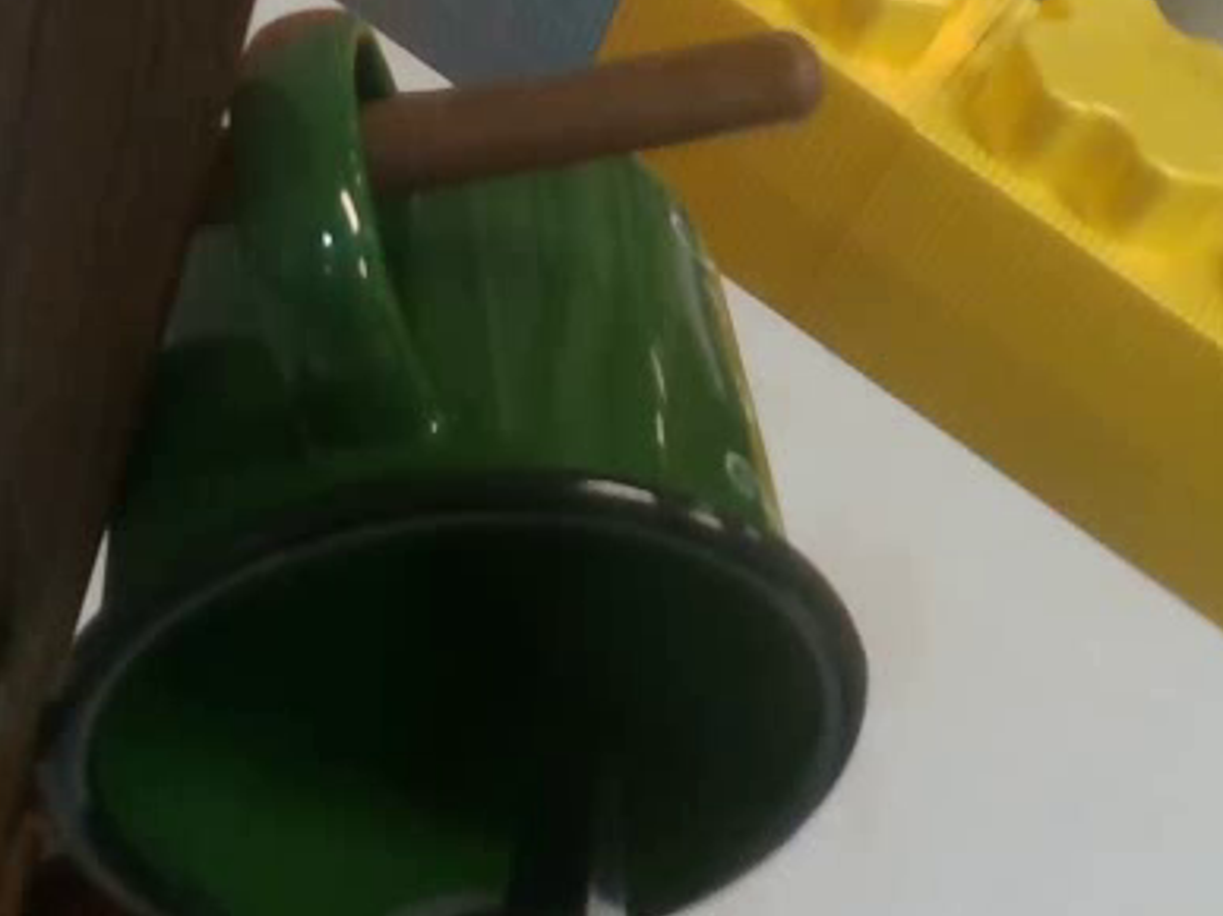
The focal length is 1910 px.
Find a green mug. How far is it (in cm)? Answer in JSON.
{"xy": [447, 525], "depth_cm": 18.2}
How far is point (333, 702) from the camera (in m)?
0.247
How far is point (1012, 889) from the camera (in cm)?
50.6
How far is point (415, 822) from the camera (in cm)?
24.4
